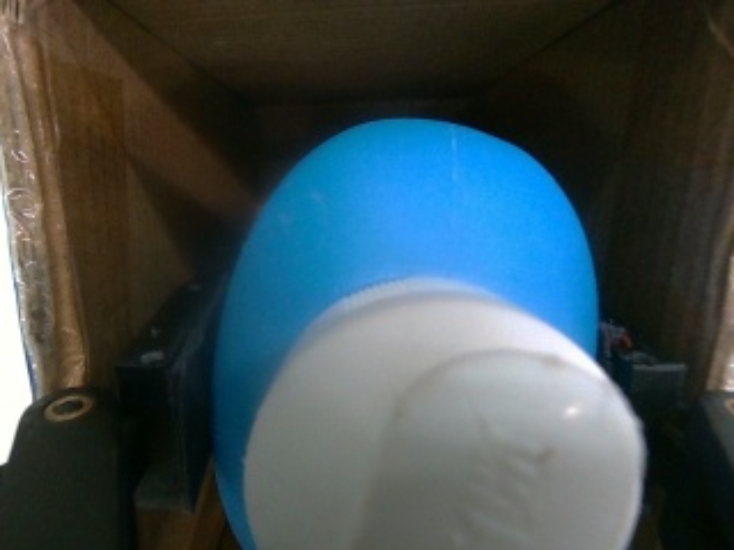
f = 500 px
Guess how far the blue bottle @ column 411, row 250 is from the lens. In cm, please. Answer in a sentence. Relative to the camera, the blue bottle @ column 411, row 250 sits at a depth of 6.9cm.
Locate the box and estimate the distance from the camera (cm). column 122, row 173, 7.2cm
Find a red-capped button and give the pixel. I don't see a red-capped button.
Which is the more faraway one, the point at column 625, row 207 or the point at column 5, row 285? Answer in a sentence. Ranking the point at column 625, row 207 and the point at column 5, row 285 by depth, the farther comes out as the point at column 5, row 285.
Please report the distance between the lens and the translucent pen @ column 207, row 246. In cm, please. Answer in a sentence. I don't see any translucent pen in this image.
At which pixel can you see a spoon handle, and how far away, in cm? The camera can't see the spoon handle from here.
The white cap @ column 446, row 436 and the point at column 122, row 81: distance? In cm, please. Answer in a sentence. distance from the white cap @ column 446, row 436 to the point at column 122, row 81 is roughly 6.6cm
